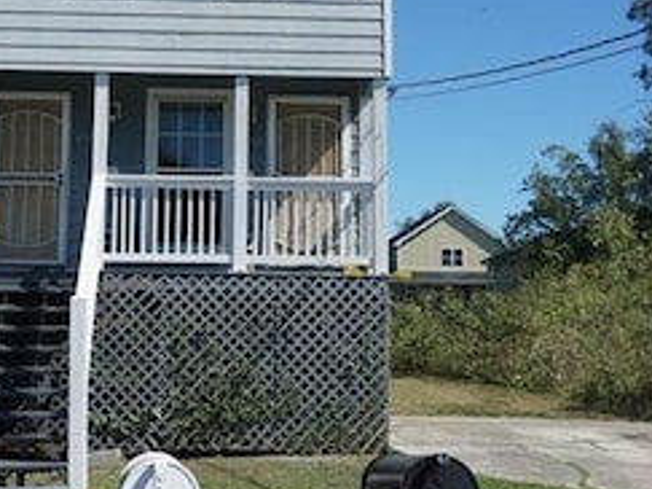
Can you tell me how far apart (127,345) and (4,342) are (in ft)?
3.98

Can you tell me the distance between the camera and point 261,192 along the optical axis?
1248 centimetres

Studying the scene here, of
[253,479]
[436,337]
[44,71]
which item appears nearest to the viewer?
[253,479]

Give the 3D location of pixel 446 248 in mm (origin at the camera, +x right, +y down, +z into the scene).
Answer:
(6266, 162, 62622)

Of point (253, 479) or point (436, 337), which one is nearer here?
point (253, 479)

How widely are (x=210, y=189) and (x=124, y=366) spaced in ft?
6.80

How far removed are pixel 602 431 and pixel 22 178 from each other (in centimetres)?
799

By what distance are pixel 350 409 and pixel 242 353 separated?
122 centimetres

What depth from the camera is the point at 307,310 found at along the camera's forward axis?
12.0 meters

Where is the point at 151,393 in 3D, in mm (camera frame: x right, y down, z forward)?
(-1717, 1455, 11507)

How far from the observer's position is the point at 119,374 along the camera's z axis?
37.7 feet

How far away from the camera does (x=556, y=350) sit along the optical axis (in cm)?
2130

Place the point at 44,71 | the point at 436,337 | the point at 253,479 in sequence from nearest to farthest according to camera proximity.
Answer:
the point at 253,479
the point at 44,71
the point at 436,337

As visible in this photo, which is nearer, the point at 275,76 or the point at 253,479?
the point at 253,479

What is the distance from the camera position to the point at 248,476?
1026 cm

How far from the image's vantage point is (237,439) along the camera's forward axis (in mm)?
11662

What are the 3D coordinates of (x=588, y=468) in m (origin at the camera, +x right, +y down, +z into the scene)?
(2.50, 2.13, 11.69)

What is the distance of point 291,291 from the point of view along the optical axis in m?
12.0

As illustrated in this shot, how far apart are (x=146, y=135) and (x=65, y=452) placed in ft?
14.5

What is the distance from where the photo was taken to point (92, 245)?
36.9 feet

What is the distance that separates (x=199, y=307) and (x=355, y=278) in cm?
162

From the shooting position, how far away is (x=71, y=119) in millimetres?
13203
